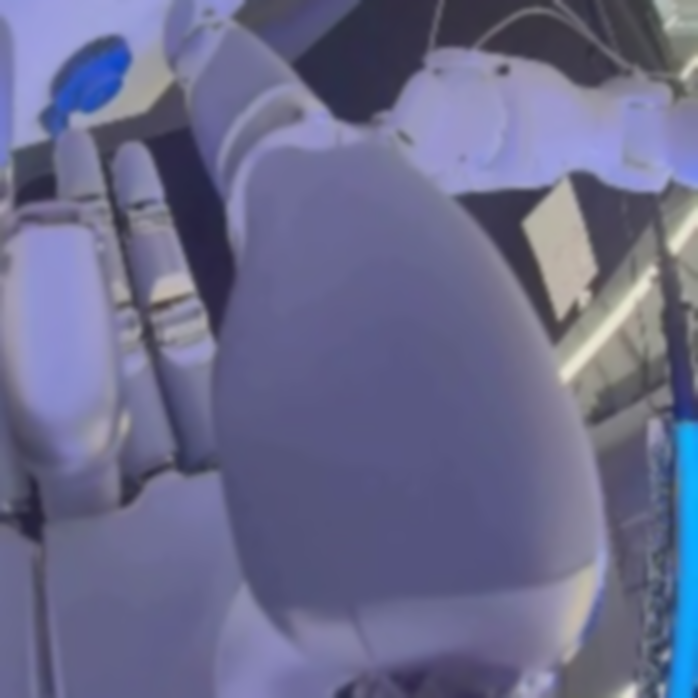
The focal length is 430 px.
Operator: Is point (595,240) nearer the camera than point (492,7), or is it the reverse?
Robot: Point (492,7)
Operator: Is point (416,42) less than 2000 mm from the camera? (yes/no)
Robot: Yes
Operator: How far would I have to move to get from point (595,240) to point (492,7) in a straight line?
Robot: 752 mm
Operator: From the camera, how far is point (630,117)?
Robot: 432 mm
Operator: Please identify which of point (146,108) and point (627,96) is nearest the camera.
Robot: Point (146,108)
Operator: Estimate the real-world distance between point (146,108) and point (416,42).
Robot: 519 mm
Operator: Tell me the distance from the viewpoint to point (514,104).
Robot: 365 mm
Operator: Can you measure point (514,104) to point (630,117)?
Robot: 201 mm
